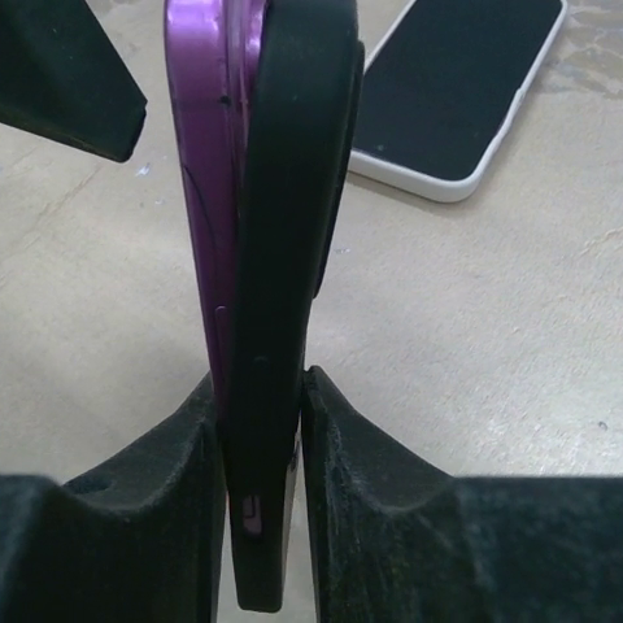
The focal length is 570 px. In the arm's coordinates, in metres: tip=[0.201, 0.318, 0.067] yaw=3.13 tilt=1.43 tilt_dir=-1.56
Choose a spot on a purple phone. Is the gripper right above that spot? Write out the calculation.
Purple phone: at (213, 26)
Spot straight below the gripper: (265, 378)
Offset right in the image ~ 0.006 m (as if seen from straight overhead; perspective puts the point's pixel left of the landing spot)
Offset up in the image ~ 0.000 m
Image right, in the arm's axes = (cos(yaw), sin(yaw)) = (cos(3.13), sin(3.13)) = (-1.000, 0.012)
Image up, in the arm's axes = (-sin(yaw), cos(yaw)) = (-0.012, -1.000)
Move = offset right * image right + offset up * image up = 0.006 * (-1.000, 0.012) + 0.000 * (-0.012, -1.000) = (-0.006, 0.000) m
Target = tip + move = (0.201, 0.318) + (-0.006, 0.000) = (0.195, 0.318) m
Distance to move = sqrt((-0.006)**2 + 0.000**2) = 0.006 m
Lined up (within 0.02 m)? 0.006 < 0.02, so yes
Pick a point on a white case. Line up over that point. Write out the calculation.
White case: at (445, 191)
Spot straight below the gripper: (265, 378)
Offset right in the image ~ 0.070 m
Offset up in the image ~ 0.105 m
Image right, in the arm's axes = (cos(yaw), sin(yaw)) = (cos(3.13), sin(3.13)) = (-1.000, 0.012)
Image up, in the arm's axes = (-sin(yaw), cos(yaw)) = (-0.012, -1.000)
Move = offset right * image right + offset up * image up = 0.070 * (-1.000, 0.012) + 0.105 * (-0.012, -1.000) = (-0.071, -0.104) m
Target = tip + move = (0.201, 0.318) + (-0.071, -0.104) = (0.130, 0.214) m
Distance to move = sqrt((-0.071)**2 + (-0.104)**2) = 0.126 m
Already lined up (within 0.02 m)? 0.126 >= 0.02, so no
